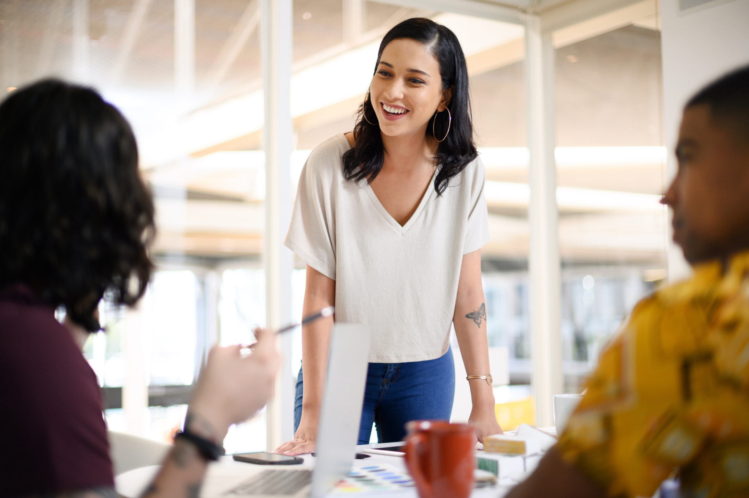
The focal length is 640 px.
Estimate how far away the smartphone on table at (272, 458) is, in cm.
122.4
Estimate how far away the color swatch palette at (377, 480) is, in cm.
105.5
